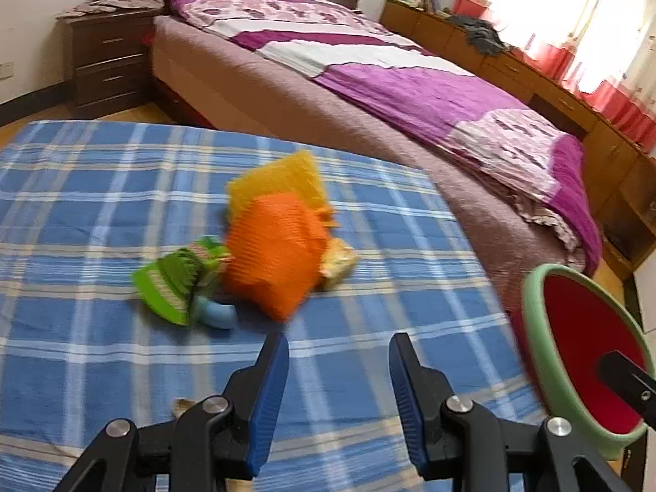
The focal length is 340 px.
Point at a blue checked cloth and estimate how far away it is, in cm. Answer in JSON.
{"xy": [71, 217], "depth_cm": 21.6}
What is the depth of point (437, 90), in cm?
114.6
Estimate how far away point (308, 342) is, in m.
0.224
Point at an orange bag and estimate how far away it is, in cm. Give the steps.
Pixel: (279, 239)
Edges: (232, 224), (318, 277)
Size in the image = sqrt((318 - 232)**2 + (277 - 224)**2) = 101 px
True size ~ 6.9 cm
Distance from the camera = focal length * true size / size in the image = 340 * 6.9 / 101 = 23.2 cm
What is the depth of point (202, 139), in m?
0.347
